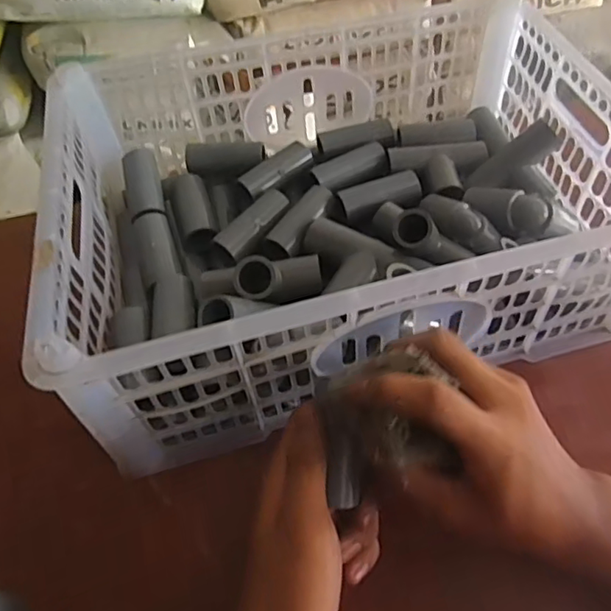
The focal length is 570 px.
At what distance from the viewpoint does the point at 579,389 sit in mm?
421

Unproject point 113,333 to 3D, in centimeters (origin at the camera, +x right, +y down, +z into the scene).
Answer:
(-13.1, 1.5, 41.0)

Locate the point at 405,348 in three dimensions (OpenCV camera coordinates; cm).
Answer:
(5.2, 2.0, 29.6)

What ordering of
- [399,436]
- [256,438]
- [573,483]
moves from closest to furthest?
1. [399,436]
2. [573,483]
3. [256,438]

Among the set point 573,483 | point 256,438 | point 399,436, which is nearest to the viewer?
point 399,436

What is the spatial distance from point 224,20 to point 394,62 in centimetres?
50.0

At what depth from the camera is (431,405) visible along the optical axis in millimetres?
269

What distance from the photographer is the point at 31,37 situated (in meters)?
0.945

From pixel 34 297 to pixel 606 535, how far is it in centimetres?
32.6

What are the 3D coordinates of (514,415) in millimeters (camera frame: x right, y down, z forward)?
(106, 53, 292)

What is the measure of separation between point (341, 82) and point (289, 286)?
208 mm

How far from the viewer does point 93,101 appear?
45.1cm

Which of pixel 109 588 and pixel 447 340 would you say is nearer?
pixel 447 340

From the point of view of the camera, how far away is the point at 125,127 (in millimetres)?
842

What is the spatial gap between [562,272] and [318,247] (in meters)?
0.175

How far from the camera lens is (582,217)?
45.9 cm

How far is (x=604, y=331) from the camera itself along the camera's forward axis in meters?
0.441

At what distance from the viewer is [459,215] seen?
422 millimetres

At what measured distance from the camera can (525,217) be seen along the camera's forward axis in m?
0.422

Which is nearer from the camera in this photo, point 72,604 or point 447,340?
point 447,340

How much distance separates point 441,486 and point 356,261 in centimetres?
16.8

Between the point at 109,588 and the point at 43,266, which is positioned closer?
the point at 43,266

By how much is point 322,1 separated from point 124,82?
1.395ft
